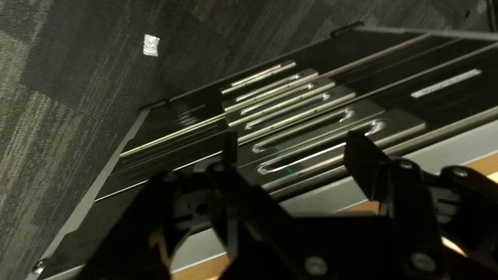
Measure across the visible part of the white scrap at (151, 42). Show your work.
Actual size: about 7.4 cm
Edge pixels: (150, 55), (152, 35)
Apparent size = sqrt((152 - 150)^2 + (55 - 35)^2) = 20 px
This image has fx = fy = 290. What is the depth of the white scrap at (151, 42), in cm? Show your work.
Depth = focal length * actual size / apparent size = 290 * 7.4 / 20 = 107.3 cm
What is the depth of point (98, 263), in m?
0.075
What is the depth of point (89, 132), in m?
1.159
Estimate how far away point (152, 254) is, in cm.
8.0
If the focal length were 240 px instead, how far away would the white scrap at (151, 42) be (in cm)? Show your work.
Depth = focal length * actual size / apparent size = 240 * 7.4 / 20 = 88.8 cm
